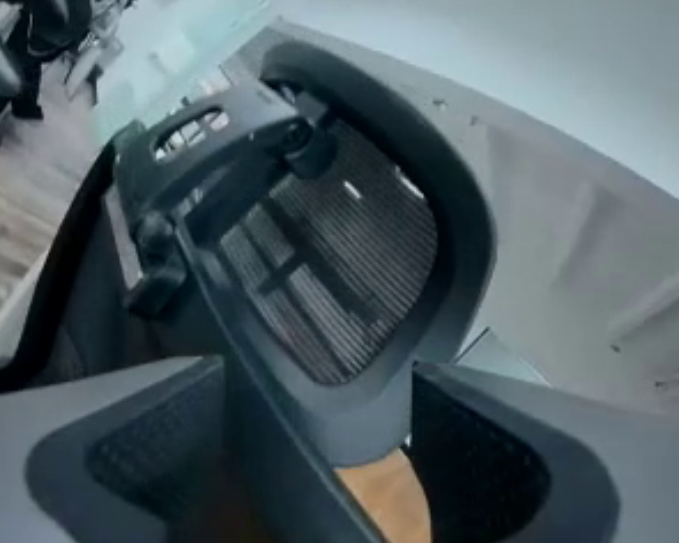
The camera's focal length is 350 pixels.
Q: In three-dimensional space, how far apart are the spot at 164,67 and the spot at 634,109?
A: approximately 10.8 ft
Q: In three-dimensional space, how far apart are the spot at 249,28 and the spot at 353,40?
A: approximately 3.6 ft
Q: In three-dimensional space, how far apart are the spot at 288,12 and the spot at 433,327?
A: approximately 11.0 ft
